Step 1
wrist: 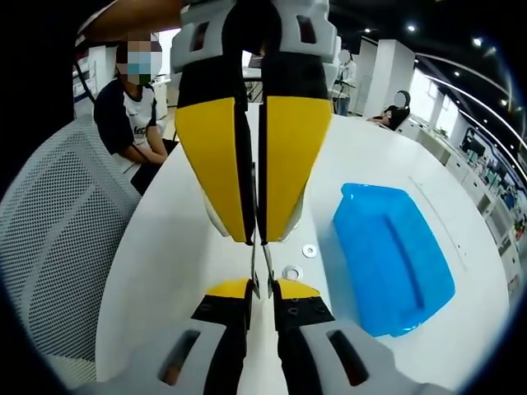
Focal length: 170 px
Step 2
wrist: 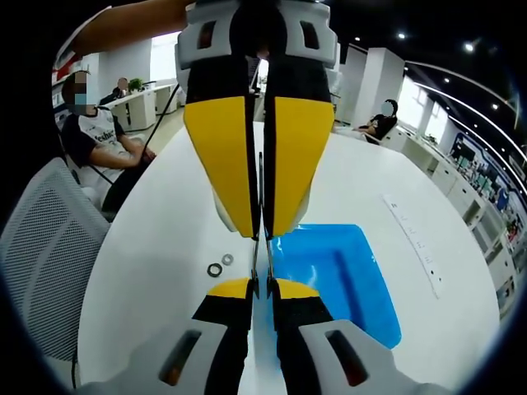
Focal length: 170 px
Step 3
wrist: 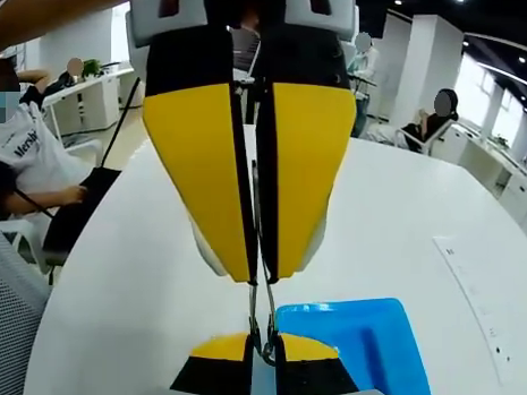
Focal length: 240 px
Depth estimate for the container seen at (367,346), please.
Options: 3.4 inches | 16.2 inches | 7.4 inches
7.4 inches
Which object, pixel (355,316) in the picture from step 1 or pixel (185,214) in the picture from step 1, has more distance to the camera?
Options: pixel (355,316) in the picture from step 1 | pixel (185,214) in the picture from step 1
pixel (185,214) in the picture from step 1
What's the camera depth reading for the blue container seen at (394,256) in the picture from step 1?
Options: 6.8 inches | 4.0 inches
6.8 inches
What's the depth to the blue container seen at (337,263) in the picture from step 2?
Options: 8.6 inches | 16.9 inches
8.6 inches
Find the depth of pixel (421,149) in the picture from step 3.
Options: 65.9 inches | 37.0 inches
65.9 inches
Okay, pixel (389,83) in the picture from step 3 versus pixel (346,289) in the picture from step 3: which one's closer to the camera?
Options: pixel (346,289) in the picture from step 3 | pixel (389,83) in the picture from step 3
pixel (346,289) in the picture from step 3
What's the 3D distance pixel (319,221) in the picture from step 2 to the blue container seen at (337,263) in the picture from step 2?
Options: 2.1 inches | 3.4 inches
3.4 inches
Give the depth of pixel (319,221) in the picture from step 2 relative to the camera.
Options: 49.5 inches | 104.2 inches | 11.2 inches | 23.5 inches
11.2 inches
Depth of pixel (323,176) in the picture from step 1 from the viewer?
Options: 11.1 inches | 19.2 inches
11.1 inches
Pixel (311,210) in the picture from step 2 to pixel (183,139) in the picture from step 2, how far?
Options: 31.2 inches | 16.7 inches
16.7 inches
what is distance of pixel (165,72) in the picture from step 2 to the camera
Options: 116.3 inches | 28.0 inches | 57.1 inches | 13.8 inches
116.3 inches
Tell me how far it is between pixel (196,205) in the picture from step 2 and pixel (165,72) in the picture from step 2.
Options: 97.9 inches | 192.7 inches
192.7 inches
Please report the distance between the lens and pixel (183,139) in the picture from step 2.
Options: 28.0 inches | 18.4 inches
18.4 inches
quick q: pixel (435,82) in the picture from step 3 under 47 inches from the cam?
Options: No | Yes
No
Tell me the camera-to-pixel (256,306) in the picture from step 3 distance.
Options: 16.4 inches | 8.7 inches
8.7 inches
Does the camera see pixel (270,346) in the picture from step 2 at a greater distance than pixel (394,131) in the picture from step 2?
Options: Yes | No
No
